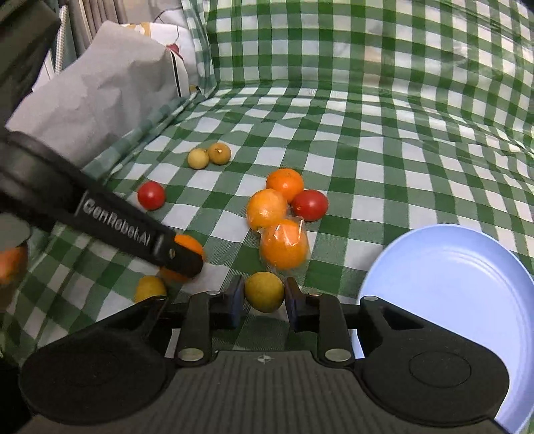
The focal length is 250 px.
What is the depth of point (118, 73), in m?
0.285
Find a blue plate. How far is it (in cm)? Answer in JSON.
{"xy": [467, 274], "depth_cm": 16.2}
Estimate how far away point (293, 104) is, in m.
0.395
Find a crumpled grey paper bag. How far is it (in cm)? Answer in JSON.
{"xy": [100, 93], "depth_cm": 26.9}
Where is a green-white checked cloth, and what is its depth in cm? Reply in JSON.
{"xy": [384, 150], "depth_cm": 28.7}
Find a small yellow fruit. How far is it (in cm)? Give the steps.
Location: (264, 291)
Endpoints: (264, 271), (264, 312)
Span in pixels = 312 - 271 = 41 px
True span ~ 2.2 cm
Depth = focal length * true span / span in pixels = 250 * 2.2 / 41 = 13.4 cm
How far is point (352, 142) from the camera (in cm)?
30.2
